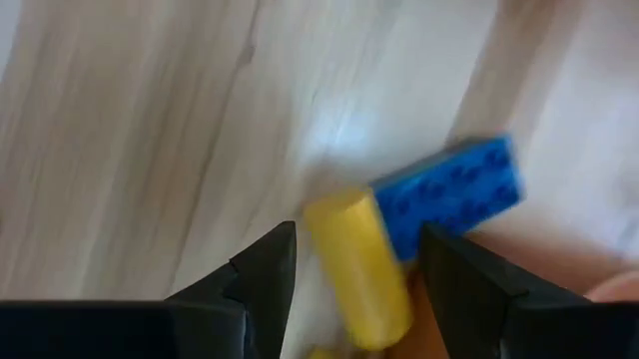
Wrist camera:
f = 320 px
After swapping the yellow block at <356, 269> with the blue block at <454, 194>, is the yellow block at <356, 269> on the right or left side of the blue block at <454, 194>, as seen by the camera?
right
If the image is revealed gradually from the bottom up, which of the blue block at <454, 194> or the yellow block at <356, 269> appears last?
the blue block
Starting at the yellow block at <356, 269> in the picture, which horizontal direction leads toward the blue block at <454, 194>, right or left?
right
